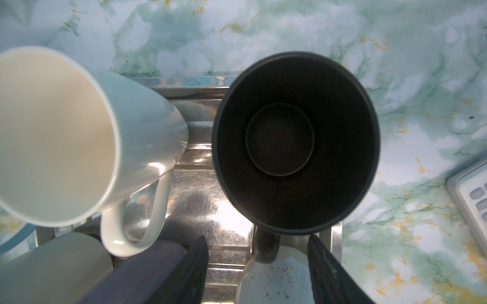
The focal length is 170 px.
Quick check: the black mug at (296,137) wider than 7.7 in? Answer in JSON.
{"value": false}
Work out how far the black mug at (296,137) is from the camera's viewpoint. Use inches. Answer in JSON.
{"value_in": 6.8}
